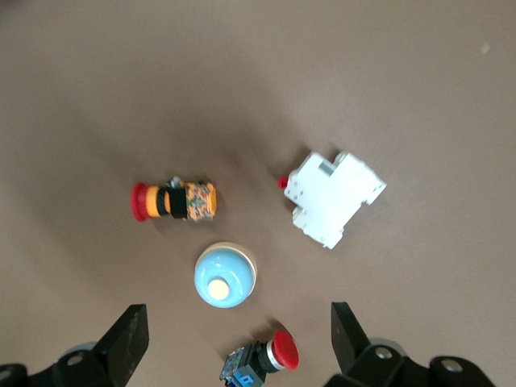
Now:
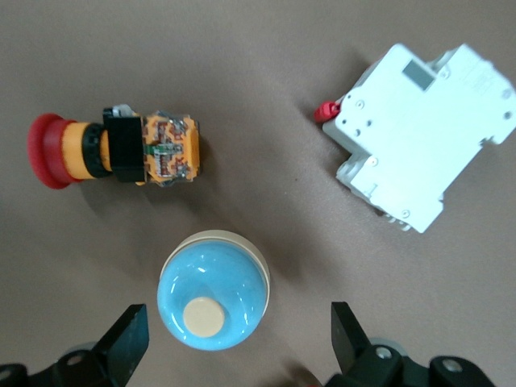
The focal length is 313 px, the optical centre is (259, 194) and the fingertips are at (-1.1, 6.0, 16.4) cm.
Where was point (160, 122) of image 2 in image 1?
[195, 189]
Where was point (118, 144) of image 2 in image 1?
[174, 201]
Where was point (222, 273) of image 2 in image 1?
[228, 267]
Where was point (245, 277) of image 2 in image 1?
[241, 269]
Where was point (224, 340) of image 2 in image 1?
[229, 302]
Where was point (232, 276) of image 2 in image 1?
[234, 269]
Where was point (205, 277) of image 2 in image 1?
[220, 269]
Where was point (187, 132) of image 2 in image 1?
[209, 194]
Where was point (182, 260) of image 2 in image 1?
[208, 260]
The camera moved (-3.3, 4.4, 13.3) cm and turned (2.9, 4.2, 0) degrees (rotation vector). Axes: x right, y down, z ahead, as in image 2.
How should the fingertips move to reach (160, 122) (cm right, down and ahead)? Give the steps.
Same point in image 1: (195, 189)
Lens distortion: small
Without the rotation = (195, 189) rotated by (-2.9, -4.2, 0) degrees = (171, 205)
Shift in y = 205 − 122 = 83 px
Pixels from centre = 205 − 194 = 11 px
Depth = (focal length × move down − pixels from centre × move ahead) ÷ shift = (313 × 4.4 − 11 × 13.3) ÷ 83 = (1377.2 − 146.3) ÷ 83 = 1230.9 ÷ 83 = 14.8 cm
Right of the camera = (x − centre x) × depth ÷ focal length = (160 − 259) × 14.8 ÷ 313 = -4.7 cm
Down from the camera = (y − centre y) × depth ÷ focal length = (122 − 194) × 14.8 ÷ 313 = -3.4 cm
Offset = (right, down, depth) − fingertips = (-4.7, -3.4, 14.8) − (-1.1, 6.0, 16.4) = (-3.6, -9.4, -1.6) cm
Between the fingers? no
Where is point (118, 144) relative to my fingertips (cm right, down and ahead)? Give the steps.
Same point in image 1: (174, 201)
Lens distortion: small
Without the rotation = (174, 201) rotated by (-2.9, -4.2, 0) degrees = (149, 217)
Shift in y = 217 − 144 = 73 px
Pixels from centre = 217 − 194 = 23 px
Depth = (focal length × move down − pixels from centre × move ahead) ÷ shift = (313 × 4.4 − 23 × 13.3) ÷ 73 = (1377.2 − 305.9) ÷ 73 = 1071.3 ÷ 73 = 14.7 cm
Right of the camera = (x − centre x) × depth ÷ focal length = (118 − 259) × 14.7 ÷ 313 = -6.6 cm
Down from the camera = (y − centre y) × depth ÷ focal length = (144 − 194) × 14.7 ÷ 313 = -2.3 cm
Offset = (right, down, depth) − fingertips = (-6.6, -2.3, 14.7) − (-1.1, 6.0, 16.4) = (-5.5, -8.3, -1.7) cm
Between the fingers? no
